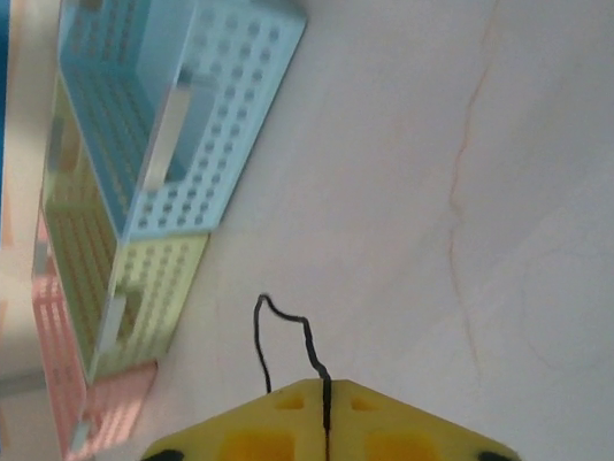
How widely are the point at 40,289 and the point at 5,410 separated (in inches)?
13.84

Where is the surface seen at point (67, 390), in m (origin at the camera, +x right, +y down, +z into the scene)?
(-0.349, 0.233, 0.662)

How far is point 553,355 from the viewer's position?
0.180 m

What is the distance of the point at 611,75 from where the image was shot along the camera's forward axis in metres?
0.160

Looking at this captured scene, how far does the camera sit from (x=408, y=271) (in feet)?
0.780

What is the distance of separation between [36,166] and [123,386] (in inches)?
12.49

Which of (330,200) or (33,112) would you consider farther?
(33,112)

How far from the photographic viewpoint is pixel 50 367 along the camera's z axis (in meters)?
0.677

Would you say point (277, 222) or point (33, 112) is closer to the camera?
point (277, 222)

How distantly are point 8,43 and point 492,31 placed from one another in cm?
51.0

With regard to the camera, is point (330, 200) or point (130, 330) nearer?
point (330, 200)

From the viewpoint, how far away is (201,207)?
0.367 m

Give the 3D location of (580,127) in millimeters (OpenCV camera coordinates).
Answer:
(105, -40, 169)

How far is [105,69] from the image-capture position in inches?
20.43

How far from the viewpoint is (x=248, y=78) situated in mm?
299

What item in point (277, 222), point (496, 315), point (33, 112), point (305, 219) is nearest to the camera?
point (496, 315)

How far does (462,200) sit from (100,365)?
1.305 ft

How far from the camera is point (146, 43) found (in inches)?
19.79

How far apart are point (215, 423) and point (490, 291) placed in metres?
0.162

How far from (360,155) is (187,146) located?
12.3cm

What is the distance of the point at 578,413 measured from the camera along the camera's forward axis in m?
0.173

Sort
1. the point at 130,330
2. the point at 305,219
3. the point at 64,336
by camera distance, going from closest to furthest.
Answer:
the point at 305,219
the point at 130,330
the point at 64,336

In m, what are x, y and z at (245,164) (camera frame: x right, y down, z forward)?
(-0.049, -0.052, 0.364)
